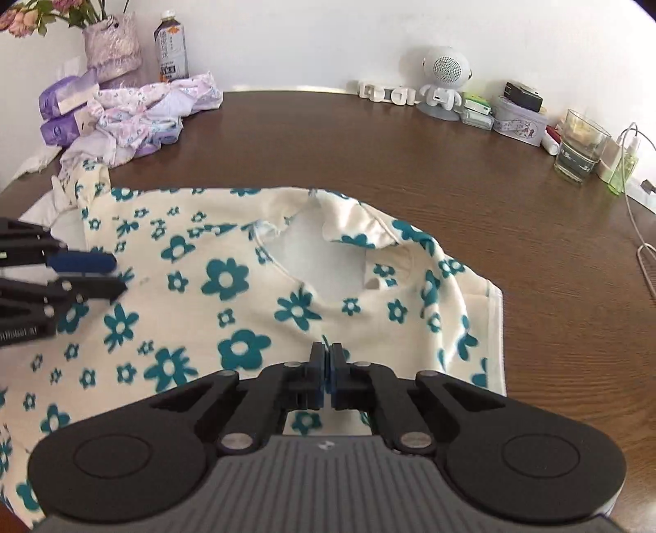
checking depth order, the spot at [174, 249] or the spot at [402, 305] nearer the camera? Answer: The spot at [402, 305].
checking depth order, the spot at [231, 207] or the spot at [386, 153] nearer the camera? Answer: The spot at [231, 207].
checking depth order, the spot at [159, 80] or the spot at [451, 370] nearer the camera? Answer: The spot at [451, 370].
